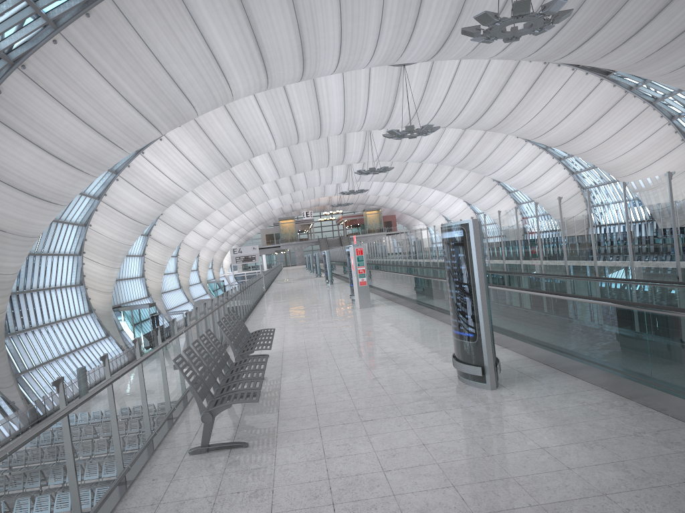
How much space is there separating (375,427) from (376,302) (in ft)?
42.9

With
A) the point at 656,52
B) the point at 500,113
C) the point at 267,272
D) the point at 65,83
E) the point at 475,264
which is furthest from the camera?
the point at 500,113

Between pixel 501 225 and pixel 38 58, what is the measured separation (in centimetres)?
1947

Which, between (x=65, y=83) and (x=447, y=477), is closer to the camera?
(x=447, y=477)

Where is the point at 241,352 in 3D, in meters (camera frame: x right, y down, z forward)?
(-1.44, 1.36, 8.43)

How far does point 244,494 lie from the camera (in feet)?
14.2

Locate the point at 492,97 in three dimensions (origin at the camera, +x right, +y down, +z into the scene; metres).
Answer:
(11.52, -12.24, 45.53)

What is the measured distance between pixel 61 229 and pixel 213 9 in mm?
21855

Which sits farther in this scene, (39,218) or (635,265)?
(39,218)

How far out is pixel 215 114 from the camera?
41468 mm

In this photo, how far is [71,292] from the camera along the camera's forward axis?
138ft

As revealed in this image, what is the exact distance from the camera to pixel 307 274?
54472mm

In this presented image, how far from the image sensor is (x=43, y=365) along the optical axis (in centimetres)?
3411

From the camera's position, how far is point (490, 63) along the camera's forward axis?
42.3 metres

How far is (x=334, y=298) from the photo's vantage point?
21973mm

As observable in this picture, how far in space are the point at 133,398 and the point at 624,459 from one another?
4.17 meters

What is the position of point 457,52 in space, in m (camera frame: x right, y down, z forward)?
(6.33, -11.28, 32.76)

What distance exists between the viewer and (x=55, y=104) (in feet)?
81.1

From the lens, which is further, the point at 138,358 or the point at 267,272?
the point at 267,272

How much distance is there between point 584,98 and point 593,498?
4673 cm

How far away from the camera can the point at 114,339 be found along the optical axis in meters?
46.9

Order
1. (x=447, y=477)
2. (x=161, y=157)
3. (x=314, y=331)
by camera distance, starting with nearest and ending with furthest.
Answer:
(x=447, y=477) < (x=314, y=331) < (x=161, y=157)

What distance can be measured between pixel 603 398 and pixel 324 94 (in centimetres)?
3962
